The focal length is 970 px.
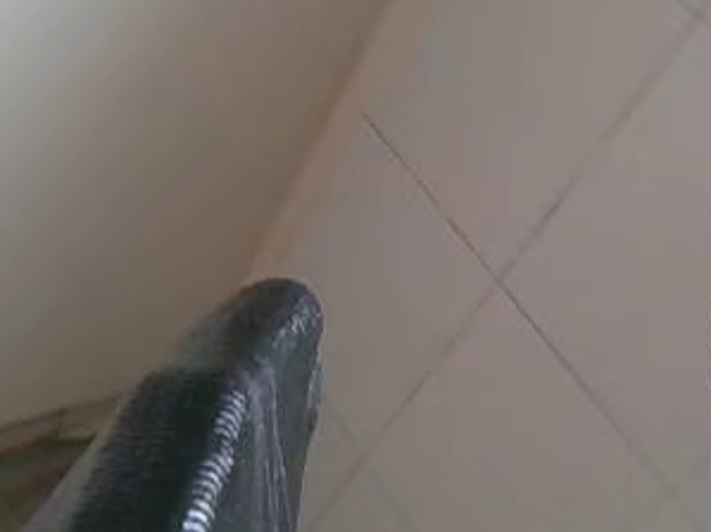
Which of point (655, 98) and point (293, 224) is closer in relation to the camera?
point (655, 98)

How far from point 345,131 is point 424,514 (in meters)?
0.33

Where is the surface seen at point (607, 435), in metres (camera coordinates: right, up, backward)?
(0.179, -0.120, -0.668)

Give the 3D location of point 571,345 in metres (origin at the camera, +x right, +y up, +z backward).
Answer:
(0.155, -0.057, -0.677)

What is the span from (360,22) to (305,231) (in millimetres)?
204

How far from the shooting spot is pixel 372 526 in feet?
2.87

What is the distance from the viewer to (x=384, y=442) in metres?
0.84

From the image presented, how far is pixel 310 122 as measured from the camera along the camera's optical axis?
2.696 ft

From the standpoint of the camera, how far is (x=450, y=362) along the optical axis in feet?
2.53

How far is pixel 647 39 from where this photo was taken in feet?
1.92

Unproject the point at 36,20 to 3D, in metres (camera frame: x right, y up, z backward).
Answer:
(-0.188, 0.147, -0.586)

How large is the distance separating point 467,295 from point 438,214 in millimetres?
67

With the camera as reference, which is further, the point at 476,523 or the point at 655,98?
the point at 476,523

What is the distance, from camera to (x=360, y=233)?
824 millimetres

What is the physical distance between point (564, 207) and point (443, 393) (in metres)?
0.20

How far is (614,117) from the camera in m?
0.61

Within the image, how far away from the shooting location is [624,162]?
2.018 ft

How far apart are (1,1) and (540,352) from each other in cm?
42.3

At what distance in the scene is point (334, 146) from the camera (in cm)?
83.0

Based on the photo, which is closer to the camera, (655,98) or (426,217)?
(655,98)

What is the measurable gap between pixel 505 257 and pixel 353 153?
177mm
